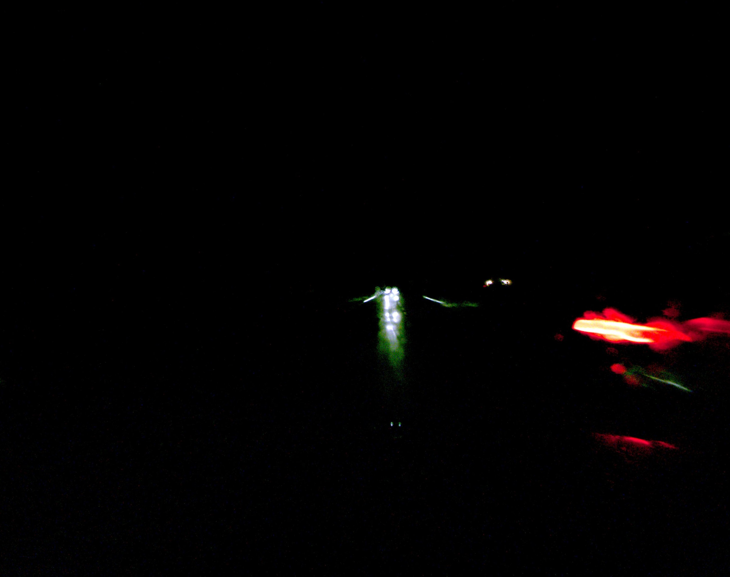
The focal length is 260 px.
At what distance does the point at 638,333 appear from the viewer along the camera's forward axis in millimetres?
2724

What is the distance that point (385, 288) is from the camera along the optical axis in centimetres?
7715

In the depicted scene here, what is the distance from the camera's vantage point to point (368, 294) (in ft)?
156

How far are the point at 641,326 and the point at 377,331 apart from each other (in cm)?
743

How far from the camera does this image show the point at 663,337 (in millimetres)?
2603

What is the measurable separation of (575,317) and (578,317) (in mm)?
62

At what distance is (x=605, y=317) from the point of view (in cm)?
315

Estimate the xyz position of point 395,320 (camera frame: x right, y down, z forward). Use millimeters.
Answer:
(1454, 1465, 12819)

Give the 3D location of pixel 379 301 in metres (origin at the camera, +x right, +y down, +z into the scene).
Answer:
(1.51, 1.20, 29.18)

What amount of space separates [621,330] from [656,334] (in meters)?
0.26

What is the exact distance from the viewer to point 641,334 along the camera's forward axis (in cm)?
273

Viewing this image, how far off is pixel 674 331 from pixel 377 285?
234 ft

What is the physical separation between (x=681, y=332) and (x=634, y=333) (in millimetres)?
337

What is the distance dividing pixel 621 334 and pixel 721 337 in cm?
72

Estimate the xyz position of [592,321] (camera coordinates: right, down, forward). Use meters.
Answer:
(2.71, 0.36, 3.08)

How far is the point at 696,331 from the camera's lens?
2.59 metres

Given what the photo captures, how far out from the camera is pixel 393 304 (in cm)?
2521

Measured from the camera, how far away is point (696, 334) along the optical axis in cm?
262
